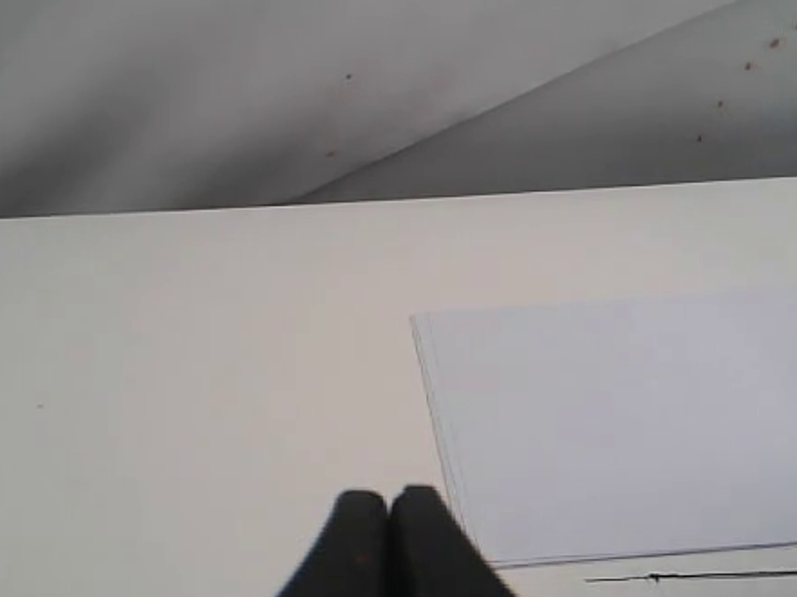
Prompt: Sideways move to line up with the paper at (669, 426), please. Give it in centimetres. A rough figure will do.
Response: 14 centimetres right or so.

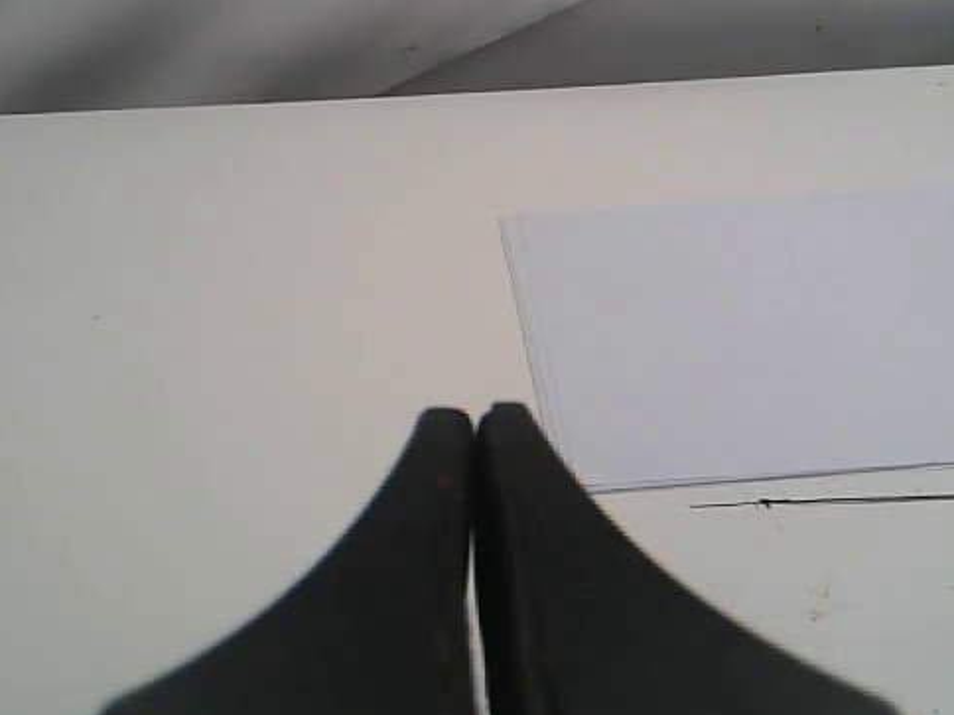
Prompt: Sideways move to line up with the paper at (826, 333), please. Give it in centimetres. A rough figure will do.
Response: 16 centimetres right or so.

